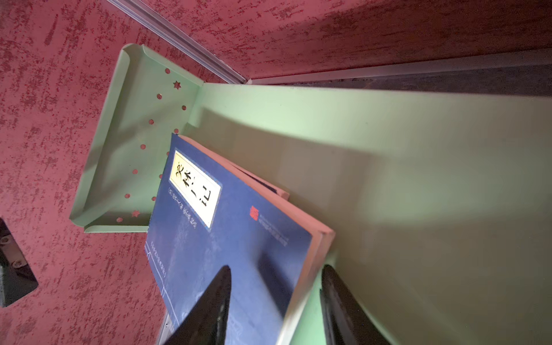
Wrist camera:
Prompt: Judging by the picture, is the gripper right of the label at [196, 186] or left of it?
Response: Right.

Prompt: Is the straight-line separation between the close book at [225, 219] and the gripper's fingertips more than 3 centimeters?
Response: Yep.

